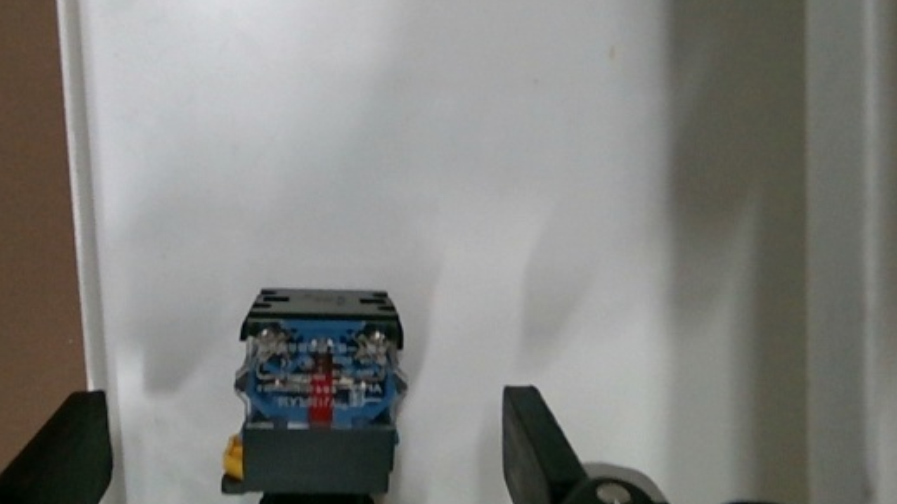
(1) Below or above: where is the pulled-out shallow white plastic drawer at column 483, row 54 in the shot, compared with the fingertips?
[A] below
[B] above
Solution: B
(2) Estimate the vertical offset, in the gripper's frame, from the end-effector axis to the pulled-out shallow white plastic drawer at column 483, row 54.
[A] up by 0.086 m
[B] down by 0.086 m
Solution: A
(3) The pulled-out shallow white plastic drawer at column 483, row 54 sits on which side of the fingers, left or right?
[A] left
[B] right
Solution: B
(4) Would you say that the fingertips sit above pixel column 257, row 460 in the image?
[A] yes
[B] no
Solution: A
